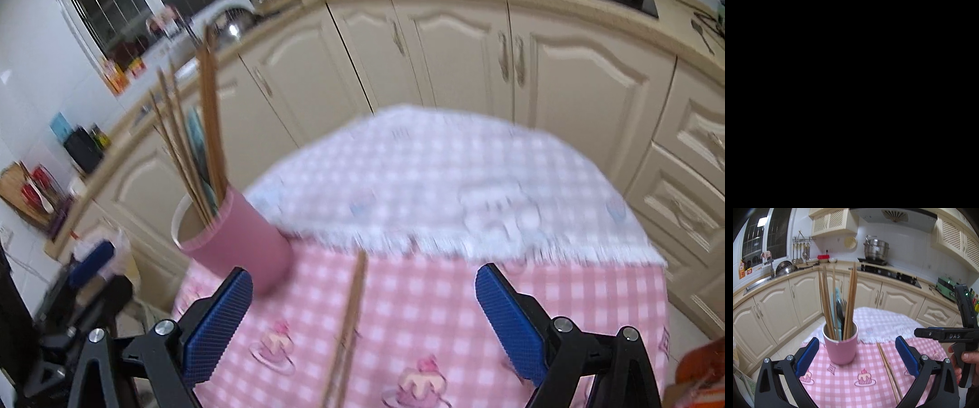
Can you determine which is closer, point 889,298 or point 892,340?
point 892,340

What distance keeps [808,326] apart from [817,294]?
0.483m

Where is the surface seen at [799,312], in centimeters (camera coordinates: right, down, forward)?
(-71.8, 2.4, 102.1)

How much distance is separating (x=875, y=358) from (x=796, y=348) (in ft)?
3.512

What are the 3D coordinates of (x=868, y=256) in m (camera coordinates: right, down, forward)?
(0.127, -0.610, 0.925)

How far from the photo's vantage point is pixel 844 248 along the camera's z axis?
1327 millimetres

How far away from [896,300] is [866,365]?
687mm

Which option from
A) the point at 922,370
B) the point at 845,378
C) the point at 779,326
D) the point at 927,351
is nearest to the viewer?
the point at 922,370

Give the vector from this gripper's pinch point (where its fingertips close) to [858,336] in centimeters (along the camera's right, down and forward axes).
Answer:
(0.7, 5.2, 18.8)

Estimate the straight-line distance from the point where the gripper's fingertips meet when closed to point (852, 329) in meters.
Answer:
0.103

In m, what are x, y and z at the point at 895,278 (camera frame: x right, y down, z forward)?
(0.365, -0.309, 0.810)

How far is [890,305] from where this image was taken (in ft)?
2.744

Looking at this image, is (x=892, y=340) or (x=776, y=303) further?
(x=776, y=303)

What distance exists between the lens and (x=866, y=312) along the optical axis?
17.37 inches

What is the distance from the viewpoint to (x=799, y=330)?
43.37 inches

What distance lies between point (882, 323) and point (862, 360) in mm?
192

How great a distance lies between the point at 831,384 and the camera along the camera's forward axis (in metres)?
0.176

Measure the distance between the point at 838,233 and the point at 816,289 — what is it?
0.953 meters

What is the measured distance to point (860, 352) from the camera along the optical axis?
271 millimetres

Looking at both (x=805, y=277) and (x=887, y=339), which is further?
(x=805, y=277)

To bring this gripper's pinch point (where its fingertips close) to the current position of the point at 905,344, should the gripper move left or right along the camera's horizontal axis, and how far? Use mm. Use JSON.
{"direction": "right", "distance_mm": 54}

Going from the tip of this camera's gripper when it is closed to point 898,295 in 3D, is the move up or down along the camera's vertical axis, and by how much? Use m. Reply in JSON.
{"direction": "up", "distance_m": 0.171}

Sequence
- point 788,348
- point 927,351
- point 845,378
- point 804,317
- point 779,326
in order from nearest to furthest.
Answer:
point 845,378 < point 927,351 < point 779,326 < point 788,348 < point 804,317

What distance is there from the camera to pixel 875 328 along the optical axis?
1.177ft

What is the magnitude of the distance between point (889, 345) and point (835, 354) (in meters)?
0.193

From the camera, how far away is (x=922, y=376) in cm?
4.4

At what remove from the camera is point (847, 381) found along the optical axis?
7.54 inches
